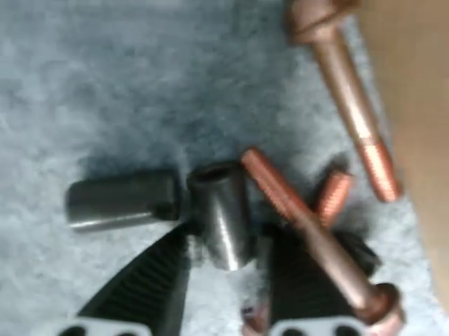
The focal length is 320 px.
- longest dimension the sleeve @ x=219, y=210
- About 4 cm.
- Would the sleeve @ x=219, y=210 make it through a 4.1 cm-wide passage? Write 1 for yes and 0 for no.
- 1
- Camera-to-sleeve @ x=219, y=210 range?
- About 10 cm from the camera.
